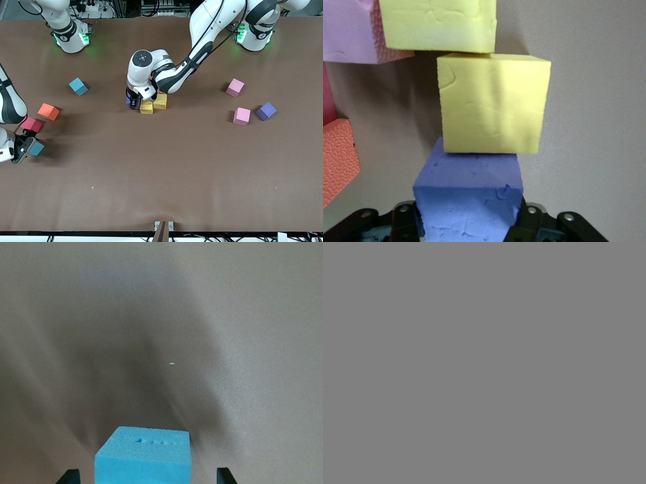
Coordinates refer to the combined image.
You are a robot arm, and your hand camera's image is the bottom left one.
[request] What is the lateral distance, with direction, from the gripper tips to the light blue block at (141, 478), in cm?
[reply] left 0.2 centimeters
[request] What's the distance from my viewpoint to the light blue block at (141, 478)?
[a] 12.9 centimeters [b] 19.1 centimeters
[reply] [a]
